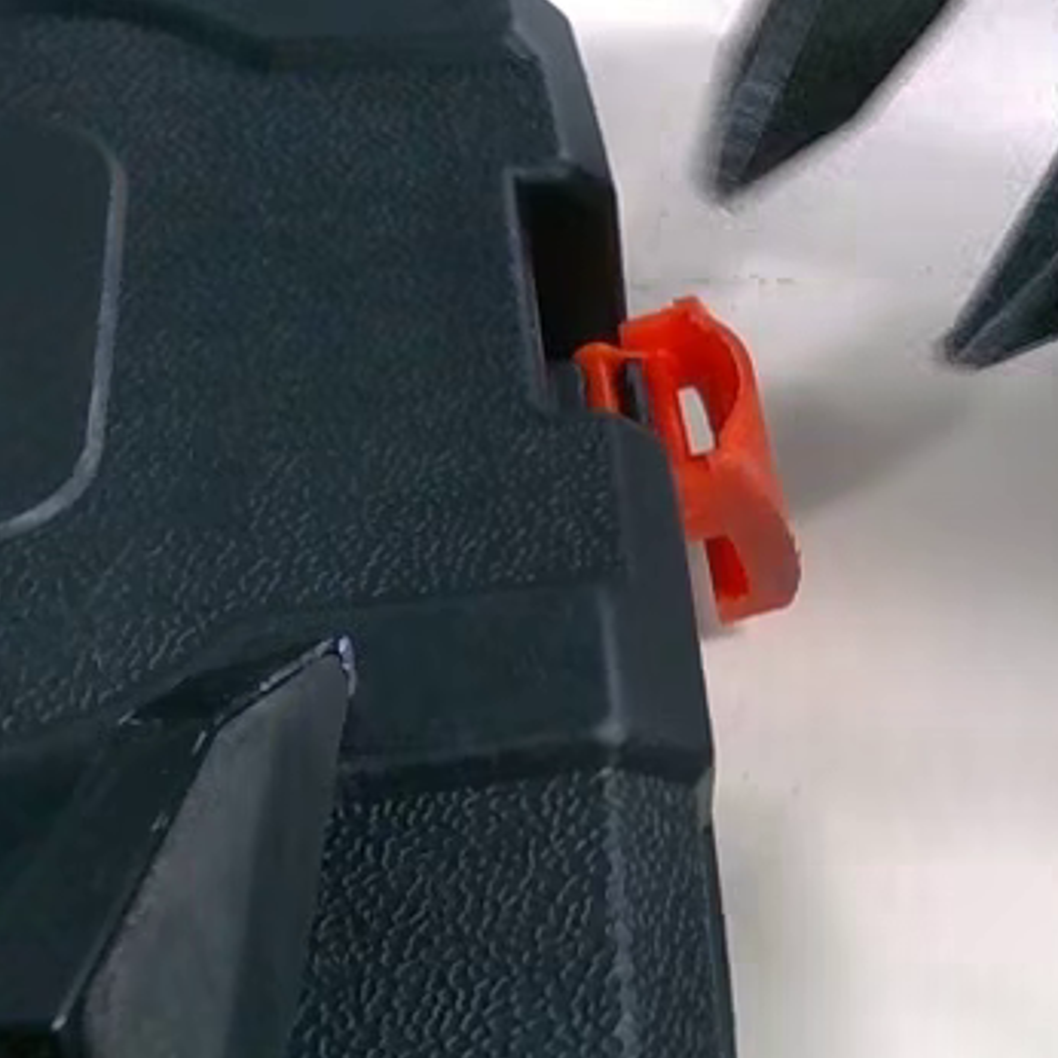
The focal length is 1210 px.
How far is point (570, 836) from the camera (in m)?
0.102
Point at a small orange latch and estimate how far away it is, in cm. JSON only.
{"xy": [671, 353], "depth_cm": 15.0}
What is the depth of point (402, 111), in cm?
14.7
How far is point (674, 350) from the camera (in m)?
0.150
